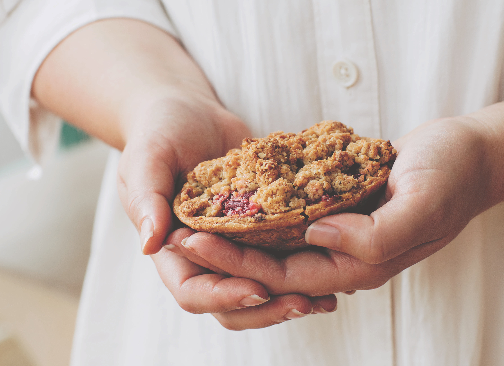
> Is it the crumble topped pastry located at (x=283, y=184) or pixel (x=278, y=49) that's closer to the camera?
The crumble topped pastry located at (x=283, y=184) is nearer.
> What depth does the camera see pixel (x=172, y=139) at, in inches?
Maybe 12.1in.
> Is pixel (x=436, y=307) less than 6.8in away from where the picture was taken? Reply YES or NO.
NO.
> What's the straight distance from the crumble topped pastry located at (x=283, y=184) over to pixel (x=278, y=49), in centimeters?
They're about 12.1cm apart.
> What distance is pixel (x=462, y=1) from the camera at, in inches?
It's 12.0in away.
